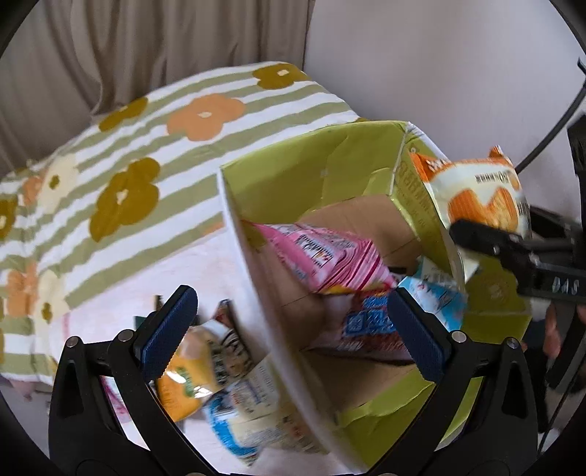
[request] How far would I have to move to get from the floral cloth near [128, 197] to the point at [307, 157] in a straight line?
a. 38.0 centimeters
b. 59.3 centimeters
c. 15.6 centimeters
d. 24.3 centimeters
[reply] b
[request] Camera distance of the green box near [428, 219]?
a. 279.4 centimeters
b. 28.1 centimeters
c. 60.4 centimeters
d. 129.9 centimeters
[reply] b
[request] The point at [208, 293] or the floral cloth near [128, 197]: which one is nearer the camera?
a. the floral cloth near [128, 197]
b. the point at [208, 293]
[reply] b
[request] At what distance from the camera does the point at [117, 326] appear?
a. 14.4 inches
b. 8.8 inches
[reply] b
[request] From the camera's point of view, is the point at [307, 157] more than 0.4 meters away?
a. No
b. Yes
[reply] a
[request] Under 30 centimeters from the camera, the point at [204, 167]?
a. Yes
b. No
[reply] b
